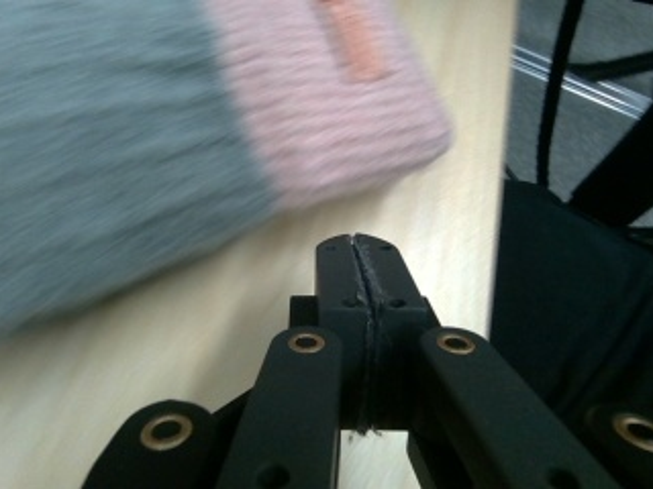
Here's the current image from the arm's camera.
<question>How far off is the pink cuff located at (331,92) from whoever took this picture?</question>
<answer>4.5 inches</answer>
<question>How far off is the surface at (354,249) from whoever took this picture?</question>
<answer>3.8 inches</answer>
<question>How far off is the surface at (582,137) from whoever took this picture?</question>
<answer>41.5 inches</answer>
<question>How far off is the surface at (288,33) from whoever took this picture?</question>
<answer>4.7 inches</answer>
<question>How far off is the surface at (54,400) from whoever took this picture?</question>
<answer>4.0 inches</answer>
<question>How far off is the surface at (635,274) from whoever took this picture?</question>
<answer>10.7 inches</answer>
